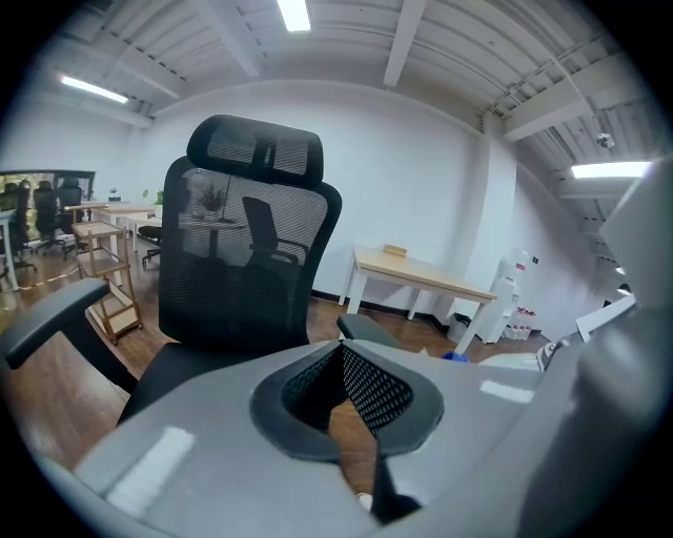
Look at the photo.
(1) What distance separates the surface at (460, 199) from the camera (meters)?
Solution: approx. 1.53 m
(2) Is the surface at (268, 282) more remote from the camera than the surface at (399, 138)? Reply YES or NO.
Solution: NO
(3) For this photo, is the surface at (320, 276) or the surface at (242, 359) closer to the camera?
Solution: the surface at (242, 359)
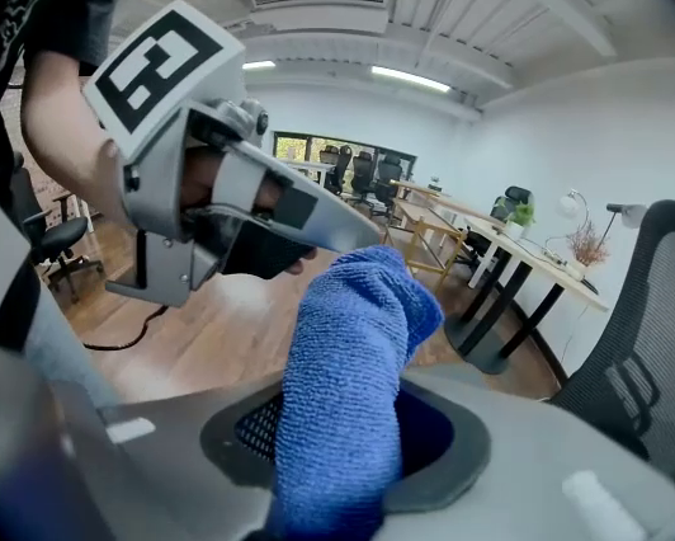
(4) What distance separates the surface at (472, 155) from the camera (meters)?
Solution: approx. 2.66 m
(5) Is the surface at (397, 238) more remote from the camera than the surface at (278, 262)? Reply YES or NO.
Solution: YES
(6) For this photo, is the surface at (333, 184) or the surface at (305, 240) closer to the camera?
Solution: the surface at (305, 240)
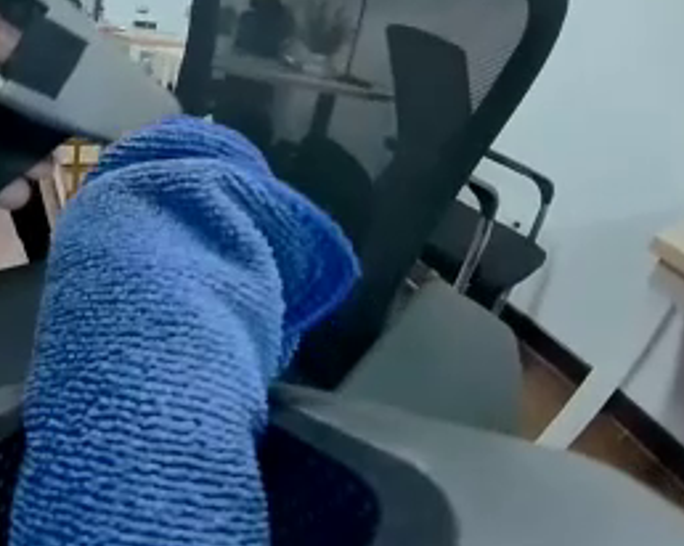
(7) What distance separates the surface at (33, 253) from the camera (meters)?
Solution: approx. 0.50 m
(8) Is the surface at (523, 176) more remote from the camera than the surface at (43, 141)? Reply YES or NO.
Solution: YES
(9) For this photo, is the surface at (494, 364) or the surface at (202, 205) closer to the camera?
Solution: the surface at (202, 205)
